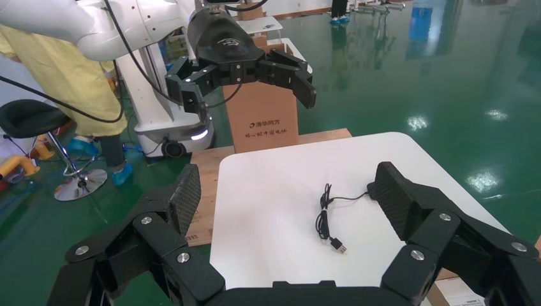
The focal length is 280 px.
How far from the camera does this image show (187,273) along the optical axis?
7.6cm

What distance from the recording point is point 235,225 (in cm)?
57.7

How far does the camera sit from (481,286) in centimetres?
9.4

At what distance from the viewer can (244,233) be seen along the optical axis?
1.849ft

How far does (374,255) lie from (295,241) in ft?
0.489

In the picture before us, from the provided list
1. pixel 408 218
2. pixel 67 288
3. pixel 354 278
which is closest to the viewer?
pixel 67 288

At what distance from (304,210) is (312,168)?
6.01 inches

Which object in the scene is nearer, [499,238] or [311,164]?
[499,238]

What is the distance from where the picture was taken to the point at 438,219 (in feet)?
0.315

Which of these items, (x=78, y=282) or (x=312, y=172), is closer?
(x=78, y=282)

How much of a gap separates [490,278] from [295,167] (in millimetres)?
648

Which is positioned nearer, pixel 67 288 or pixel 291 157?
pixel 67 288

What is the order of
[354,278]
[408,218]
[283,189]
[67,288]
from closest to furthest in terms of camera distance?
1. [67,288]
2. [408,218]
3. [354,278]
4. [283,189]

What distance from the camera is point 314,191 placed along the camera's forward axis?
0.658 metres

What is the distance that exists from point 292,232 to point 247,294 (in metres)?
0.513

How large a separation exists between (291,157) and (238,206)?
0.748 feet

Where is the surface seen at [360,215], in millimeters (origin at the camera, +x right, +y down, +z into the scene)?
(190, 129, 597)

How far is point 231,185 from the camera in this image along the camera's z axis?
68.5 cm

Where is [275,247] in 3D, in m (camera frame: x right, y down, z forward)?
(0.007, 0.176, 0.536)

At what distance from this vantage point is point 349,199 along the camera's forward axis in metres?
0.639

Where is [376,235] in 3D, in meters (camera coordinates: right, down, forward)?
(0.209, 0.159, 0.554)

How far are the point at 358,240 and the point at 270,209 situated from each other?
7.55 inches

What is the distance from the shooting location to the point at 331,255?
1.696 feet
